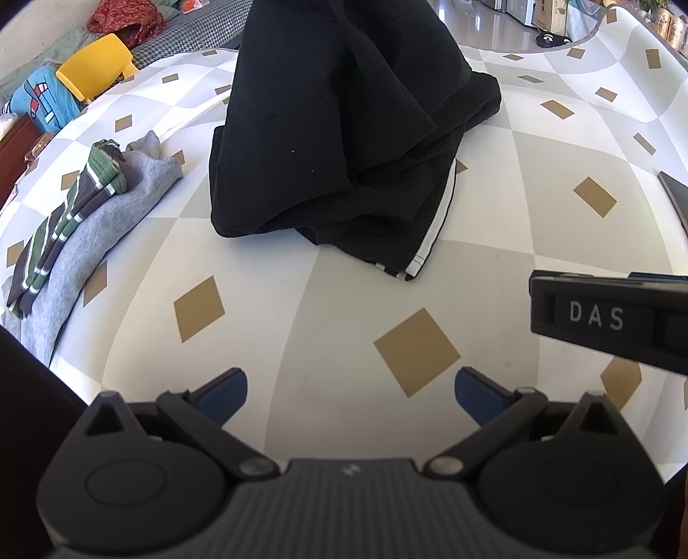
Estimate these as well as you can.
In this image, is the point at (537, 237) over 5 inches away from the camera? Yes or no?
yes
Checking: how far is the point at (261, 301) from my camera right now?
9.3 inches
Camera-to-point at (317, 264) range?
9.7 inches
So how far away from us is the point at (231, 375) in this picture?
5.0 inches
